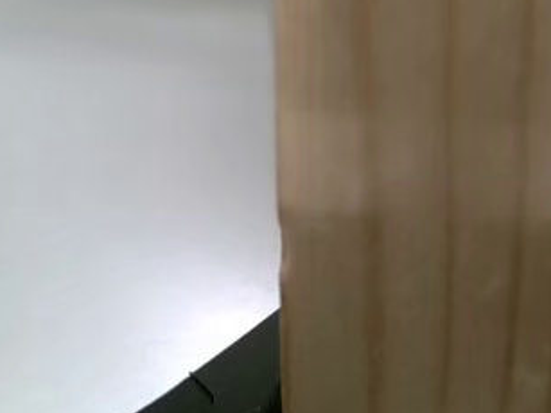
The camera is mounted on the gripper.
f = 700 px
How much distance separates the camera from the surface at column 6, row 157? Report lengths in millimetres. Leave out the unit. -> 146
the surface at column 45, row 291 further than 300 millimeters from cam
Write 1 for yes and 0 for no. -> 0
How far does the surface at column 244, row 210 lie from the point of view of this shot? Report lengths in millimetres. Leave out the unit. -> 146
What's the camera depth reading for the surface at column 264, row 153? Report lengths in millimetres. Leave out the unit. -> 140
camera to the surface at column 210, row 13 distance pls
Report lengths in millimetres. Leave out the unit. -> 129
